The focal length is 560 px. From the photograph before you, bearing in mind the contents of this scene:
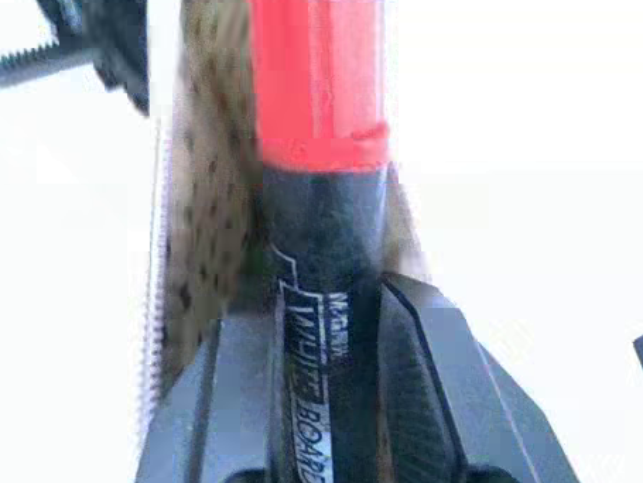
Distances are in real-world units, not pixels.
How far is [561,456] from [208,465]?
0.127ft

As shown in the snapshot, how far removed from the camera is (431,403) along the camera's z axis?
0.066 meters

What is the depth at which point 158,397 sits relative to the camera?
8.2cm

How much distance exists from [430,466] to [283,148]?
0.045m

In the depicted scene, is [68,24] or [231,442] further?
[68,24]

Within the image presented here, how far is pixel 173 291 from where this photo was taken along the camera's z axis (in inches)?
3.63

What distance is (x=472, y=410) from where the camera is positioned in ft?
0.210

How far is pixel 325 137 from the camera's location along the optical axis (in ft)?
0.251

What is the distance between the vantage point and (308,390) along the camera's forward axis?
9.5 cm

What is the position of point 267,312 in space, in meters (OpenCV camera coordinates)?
(-0.008, 0.010, 0.078)

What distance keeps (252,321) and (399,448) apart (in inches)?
1.08

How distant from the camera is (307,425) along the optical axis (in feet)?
0.323

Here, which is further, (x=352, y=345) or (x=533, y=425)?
(x=352, y=345)

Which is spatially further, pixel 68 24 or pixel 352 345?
pixel 68 24

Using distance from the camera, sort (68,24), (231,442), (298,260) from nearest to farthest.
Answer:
(231,442) → (298,260) → (68,24)

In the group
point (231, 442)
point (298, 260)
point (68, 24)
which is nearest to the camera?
point (231, 442)

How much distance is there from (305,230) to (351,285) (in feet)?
0.038

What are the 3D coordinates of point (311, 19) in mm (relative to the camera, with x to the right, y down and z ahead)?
(-1, -28, 70)

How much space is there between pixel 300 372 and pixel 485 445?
0.039 metres

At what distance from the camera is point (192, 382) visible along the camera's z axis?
6.6 centimetres

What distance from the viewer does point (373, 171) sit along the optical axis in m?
0.081

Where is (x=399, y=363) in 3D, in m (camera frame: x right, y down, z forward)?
(0.011, 0.018, 0.080)

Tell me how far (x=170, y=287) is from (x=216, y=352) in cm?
2.5
